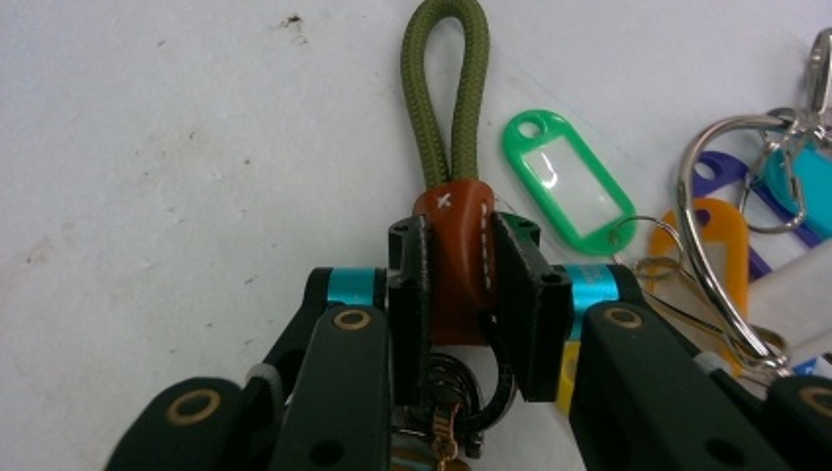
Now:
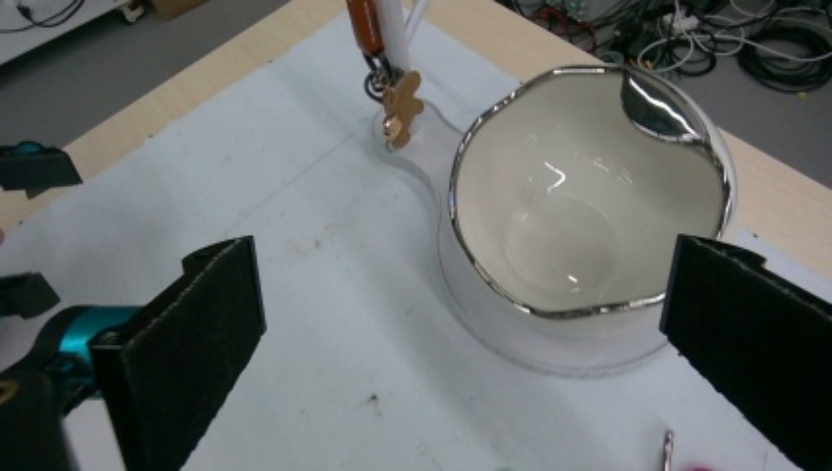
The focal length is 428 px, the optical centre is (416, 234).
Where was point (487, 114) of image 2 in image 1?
out of view
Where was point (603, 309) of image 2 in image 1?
out of view
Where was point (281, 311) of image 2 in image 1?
out of view
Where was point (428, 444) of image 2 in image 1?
[393, 81]
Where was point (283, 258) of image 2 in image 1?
out of view
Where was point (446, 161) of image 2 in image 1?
out of view
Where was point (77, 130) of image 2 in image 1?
out of view
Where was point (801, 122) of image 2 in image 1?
out of view
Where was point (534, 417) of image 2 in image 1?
[581, 39]
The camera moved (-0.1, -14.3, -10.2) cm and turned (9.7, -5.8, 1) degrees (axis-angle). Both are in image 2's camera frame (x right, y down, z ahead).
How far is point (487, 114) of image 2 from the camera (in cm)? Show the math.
Match in image 1: out of view, so can't triangulate
Depth ≈ 22.6 cm
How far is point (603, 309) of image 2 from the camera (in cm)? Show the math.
Match in image 1: out of view, so can't triangulate
Depth ≈ 17.5 cm
